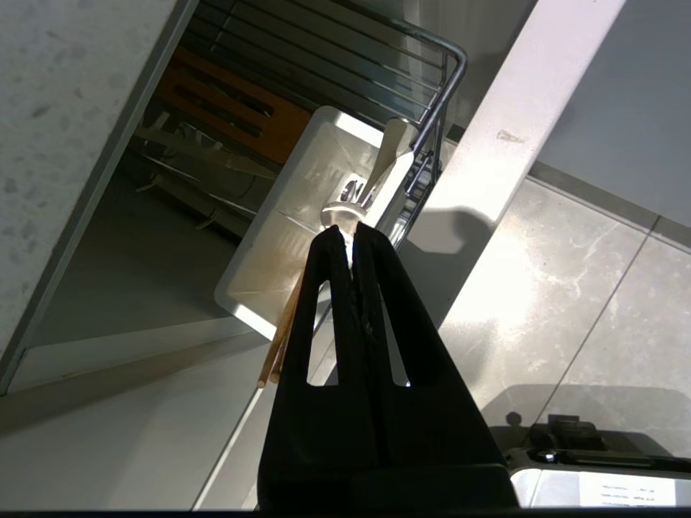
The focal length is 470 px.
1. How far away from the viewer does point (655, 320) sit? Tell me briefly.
The depth of point (655, 320) is 79.2 cm.
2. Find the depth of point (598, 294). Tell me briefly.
Relative to the camera, point (598, 294) sits at a depth of 81.2 cm.
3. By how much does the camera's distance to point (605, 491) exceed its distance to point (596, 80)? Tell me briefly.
Point (605, 491) is farther from the camera than point (596, 80) by 15.5 cm.
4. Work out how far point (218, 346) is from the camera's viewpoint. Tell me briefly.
The distance from the camera to point (218, 346) is 36.5 cm.
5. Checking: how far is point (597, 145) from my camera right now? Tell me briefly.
Seen from the camera, point (597, 145) lies at a depth of 55.4 cm.
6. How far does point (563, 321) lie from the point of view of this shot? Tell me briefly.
From where the picture was taken, point (563, 321) is about 82.0 cm away.
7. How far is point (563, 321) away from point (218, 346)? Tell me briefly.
The real-world distance between point (563, 321) and point (218, 346) is approximately 65.8 cm.
